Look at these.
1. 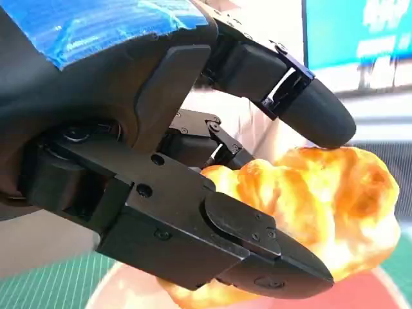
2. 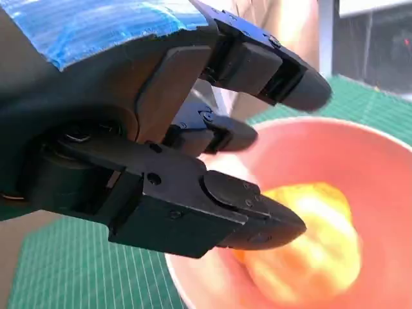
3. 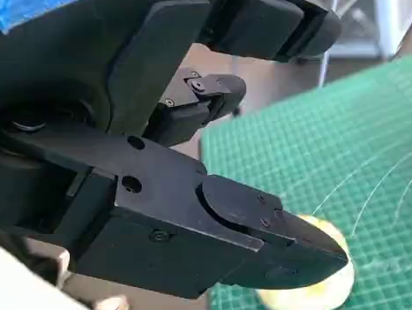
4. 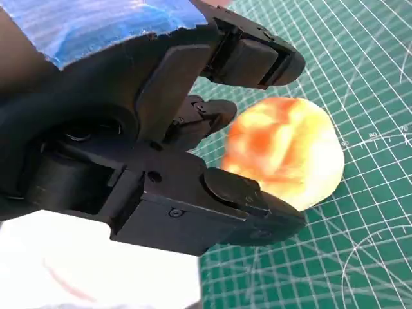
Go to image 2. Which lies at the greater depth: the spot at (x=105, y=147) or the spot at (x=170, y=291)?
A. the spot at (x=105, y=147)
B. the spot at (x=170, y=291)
B. the spot at (x=170, y=291)
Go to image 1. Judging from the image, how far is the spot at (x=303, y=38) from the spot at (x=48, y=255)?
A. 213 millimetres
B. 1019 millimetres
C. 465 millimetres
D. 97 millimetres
B. 1019 millimetres
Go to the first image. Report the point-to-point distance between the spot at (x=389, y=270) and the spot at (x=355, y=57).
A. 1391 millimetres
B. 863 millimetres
B. 863 millimetres
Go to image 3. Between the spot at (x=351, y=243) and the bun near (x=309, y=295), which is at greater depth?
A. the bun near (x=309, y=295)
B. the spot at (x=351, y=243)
B. the spot at (x=351, y=243)
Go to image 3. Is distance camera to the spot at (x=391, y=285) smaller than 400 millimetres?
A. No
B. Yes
B. Yes
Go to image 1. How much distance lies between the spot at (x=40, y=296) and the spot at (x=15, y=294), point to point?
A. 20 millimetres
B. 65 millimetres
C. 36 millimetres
C. 36 millimetres
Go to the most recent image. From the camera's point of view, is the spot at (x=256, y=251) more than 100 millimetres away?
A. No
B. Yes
B. Yes
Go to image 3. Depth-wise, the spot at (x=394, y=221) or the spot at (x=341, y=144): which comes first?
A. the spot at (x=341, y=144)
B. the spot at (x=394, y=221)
B. the spot at (x=394, y=221)
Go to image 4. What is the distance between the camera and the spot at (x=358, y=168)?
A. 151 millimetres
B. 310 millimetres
A. 151 millimetres
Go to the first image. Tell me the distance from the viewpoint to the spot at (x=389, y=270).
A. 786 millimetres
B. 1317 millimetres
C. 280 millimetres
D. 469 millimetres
C. 280 millimetres
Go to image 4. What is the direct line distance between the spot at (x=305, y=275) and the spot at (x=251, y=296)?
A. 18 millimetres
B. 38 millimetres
B. 38 millimetres
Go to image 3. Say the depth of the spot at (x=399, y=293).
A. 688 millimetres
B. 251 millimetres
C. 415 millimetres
B. 251 millimetres
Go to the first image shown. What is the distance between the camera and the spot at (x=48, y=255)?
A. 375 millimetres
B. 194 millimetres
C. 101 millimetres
A. 375 millimetres
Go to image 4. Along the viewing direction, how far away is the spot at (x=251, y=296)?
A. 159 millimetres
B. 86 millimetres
A. 159 millimetres
